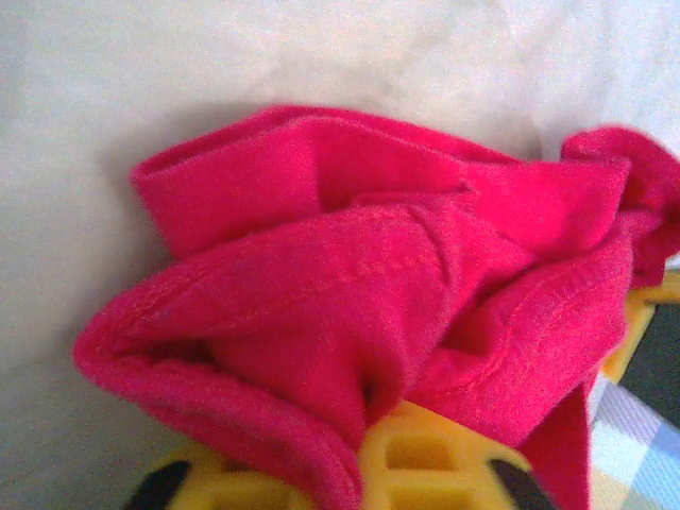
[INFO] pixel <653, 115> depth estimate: 25.9 cm
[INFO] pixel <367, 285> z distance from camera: 6.5 cm
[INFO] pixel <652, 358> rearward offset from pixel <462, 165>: 7.7 cm
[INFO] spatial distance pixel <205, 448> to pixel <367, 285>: 3.6 cm
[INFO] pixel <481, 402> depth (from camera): 8.3 cm
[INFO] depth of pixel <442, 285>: 7.1 cm
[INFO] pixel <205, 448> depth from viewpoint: 6.5 cm
